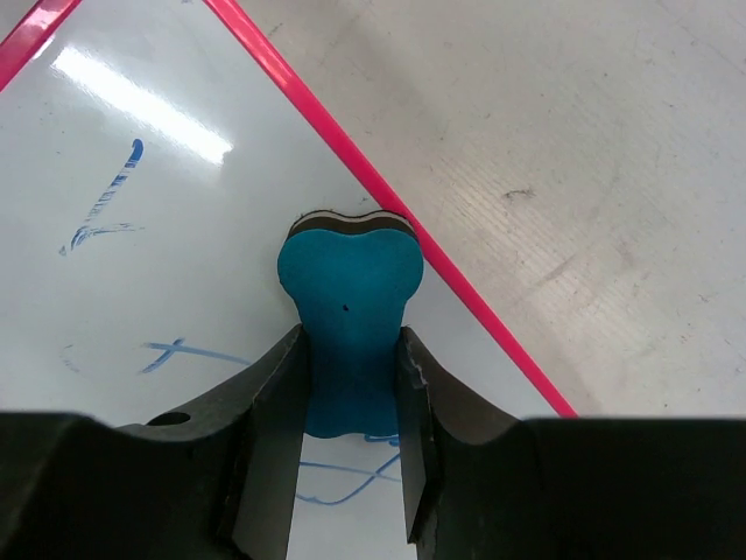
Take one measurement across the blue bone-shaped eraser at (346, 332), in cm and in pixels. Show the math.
Actual span ~ 6.9 cm
Opposite edges: (340, 435), (353, 216)
Apparent span = sqrt((353 - 340)**2 + (435 - 216)**2) = 219 px
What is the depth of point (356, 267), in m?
0.123
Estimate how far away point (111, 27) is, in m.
0.114
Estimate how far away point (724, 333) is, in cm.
22.8
